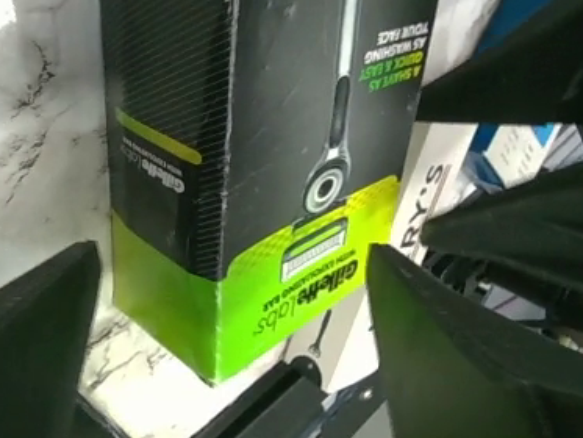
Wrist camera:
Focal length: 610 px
- So how far away from us is the point at (x=164, y=100) in this picture? In mm, please.
- 159 mm, roughly.
- Please report the distance between the lens and the point at (x=363, y=168). In mm, please.
- Close to 212 mm.
- How far does the point at (x=103, y=310) lie from the point of view of this shot? In mm, please.
- Estimated at 222 mm.
